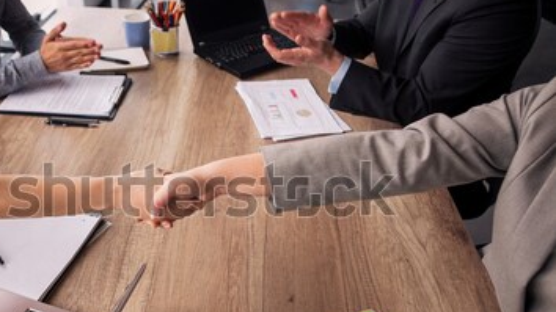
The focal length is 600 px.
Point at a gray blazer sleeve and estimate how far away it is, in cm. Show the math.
Pixel: (396, 159)
Edges: (270, 181), (515, 134)
Size in pixels = sqrt((515 - 270)^2 + (181 - 134)^2) = 249 px
Actual size: about 32.9 cm
Depth = focal length * actual size / size in pixels = 600 * 32.9 / 249 = 79.3 cm
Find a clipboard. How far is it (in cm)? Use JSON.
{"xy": [13, 243], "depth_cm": 78.2}
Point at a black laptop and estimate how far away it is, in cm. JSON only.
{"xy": [228, 18], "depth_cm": 130.1}
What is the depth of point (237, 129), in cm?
104.4
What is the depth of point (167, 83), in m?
1.20
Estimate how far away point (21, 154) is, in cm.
96.1
